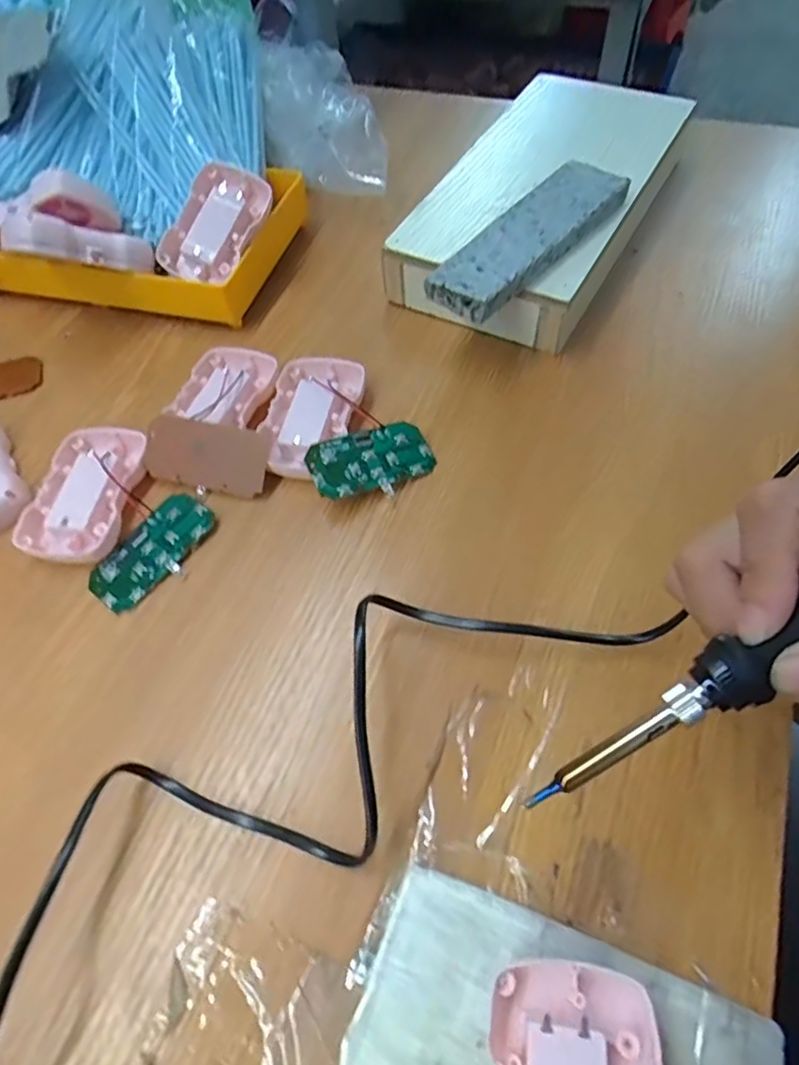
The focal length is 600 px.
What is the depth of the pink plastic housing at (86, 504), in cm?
35.4
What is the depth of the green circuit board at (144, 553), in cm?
33.6
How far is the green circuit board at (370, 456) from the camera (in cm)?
34.9
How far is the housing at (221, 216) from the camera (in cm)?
42.2
